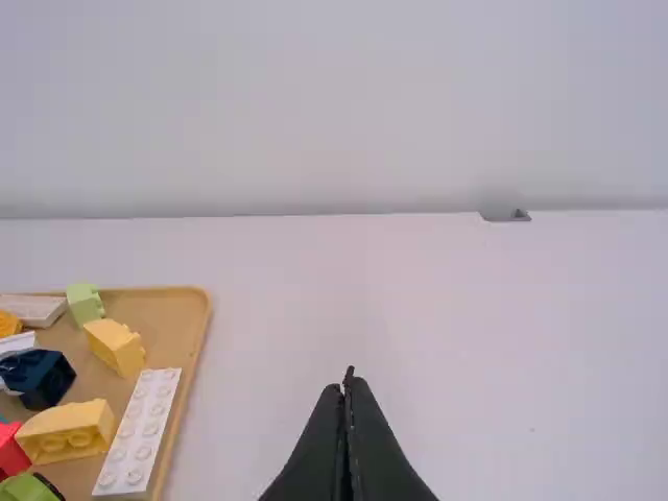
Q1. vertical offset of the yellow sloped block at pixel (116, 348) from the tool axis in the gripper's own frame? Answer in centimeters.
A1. down by 13 cm

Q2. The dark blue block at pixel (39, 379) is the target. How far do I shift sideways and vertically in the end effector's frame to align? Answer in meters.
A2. left by 0.22 m, down by 0.13 m

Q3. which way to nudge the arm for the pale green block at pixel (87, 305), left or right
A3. left

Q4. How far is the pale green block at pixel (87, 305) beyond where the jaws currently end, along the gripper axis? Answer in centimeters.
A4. 24 cm

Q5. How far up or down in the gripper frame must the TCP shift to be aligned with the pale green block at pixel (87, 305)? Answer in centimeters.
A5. down by 13 cm

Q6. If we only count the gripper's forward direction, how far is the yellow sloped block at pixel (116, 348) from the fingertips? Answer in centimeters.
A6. 18 cm

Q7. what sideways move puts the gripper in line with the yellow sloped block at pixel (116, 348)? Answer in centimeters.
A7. left by 18 cm

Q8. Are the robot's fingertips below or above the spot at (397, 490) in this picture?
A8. above

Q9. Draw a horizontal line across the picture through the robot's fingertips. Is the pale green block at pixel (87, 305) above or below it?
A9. above

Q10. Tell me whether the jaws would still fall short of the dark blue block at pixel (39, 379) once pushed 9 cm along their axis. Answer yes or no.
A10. yes

